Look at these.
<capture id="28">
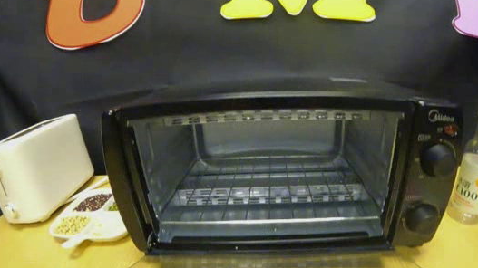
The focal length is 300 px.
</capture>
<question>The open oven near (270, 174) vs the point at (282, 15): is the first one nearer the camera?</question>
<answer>Yes.</answer>
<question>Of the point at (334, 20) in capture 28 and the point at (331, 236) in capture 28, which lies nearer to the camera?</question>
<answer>It looks like the point at (331, 236) in capture 28 is nearer.</answer>
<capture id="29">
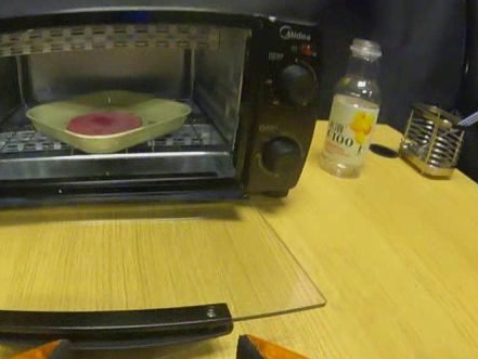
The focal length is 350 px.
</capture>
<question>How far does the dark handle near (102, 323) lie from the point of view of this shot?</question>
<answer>14.6 cm.</answer>
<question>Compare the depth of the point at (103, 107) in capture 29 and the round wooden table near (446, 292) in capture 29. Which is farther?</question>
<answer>It's the point at (103, 107) in capture 29.</answer>
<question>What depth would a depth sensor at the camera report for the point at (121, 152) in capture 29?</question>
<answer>Estimated at 30.8 cm.</answer>
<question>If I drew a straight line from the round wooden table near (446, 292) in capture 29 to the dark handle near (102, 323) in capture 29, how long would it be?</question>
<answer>That's roughly 29.2 cm.</answer>
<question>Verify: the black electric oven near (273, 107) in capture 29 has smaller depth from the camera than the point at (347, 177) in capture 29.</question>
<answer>Yes.</answer>
